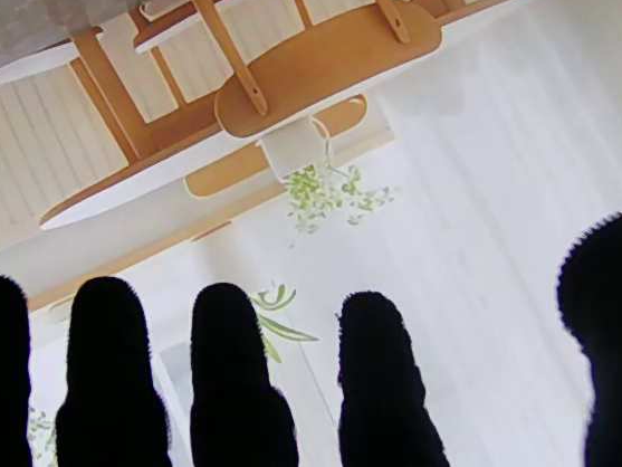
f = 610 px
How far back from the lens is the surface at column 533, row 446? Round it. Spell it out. seventeen inches
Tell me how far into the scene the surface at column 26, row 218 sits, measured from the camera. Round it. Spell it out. seventeen inches
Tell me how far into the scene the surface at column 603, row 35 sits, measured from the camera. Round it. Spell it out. eighteen inches
